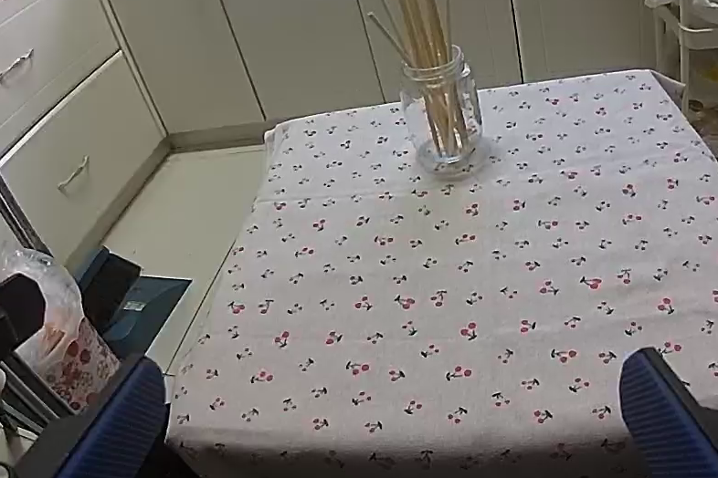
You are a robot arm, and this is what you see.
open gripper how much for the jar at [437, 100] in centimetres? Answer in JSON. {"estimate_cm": 8.3}
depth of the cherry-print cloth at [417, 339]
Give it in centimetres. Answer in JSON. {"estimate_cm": 44.0}
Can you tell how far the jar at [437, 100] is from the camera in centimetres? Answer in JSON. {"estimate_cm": 58.5}
